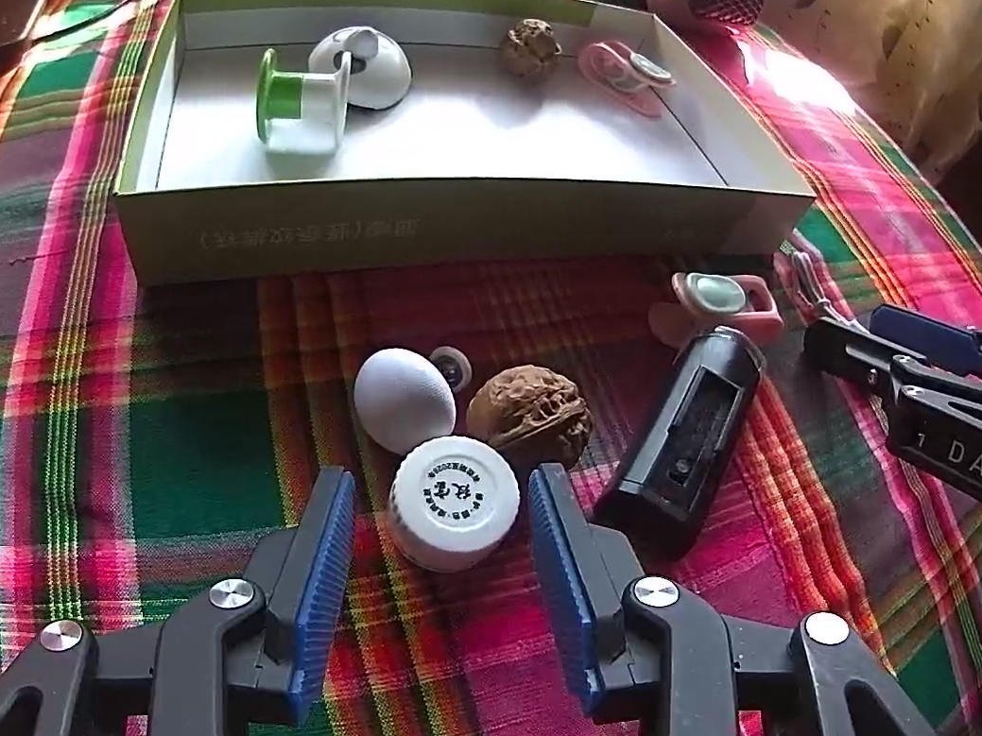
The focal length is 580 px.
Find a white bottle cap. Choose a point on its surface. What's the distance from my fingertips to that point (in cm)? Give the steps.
Where the fingertips would meet: pixel (438, 484), depth ≈ 13.1 cm
White bottle cap: pixel (452, 503), depth ≈ 11.5 cm
Forward = object depth - fingertip depth = 11.5 - 13.1 = -1.6 cm
Right of the fingertips ≈ 0.3 cm
Down from the fingertips ≈ 0.0 cm
Total distance = √(forward² + right² + down²) = √((-1.6)² + 0.3² + 0.0²) = 1.6 cm
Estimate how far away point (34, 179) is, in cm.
17.2
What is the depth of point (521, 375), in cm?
13.2
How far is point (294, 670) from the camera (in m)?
0.067
